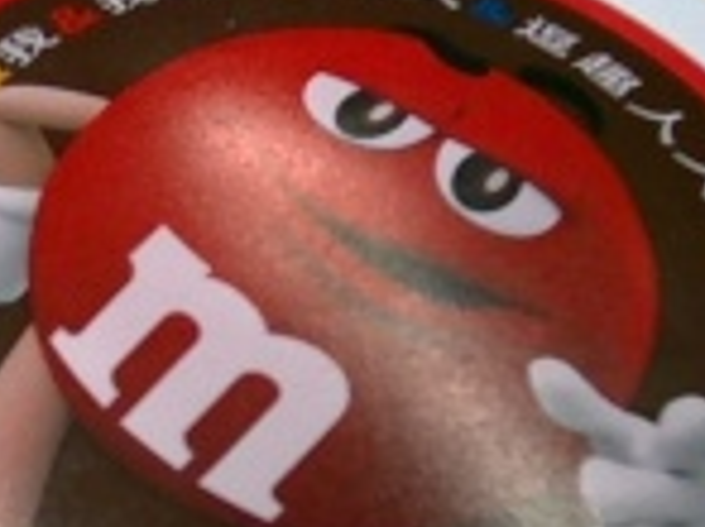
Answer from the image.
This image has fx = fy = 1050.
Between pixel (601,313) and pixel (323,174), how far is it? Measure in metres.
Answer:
0.02
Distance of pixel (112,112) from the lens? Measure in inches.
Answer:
3
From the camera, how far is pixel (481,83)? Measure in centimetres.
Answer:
9
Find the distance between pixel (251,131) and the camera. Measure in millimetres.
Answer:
82
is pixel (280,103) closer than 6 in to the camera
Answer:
Yes.
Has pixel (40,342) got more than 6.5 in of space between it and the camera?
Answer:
No.
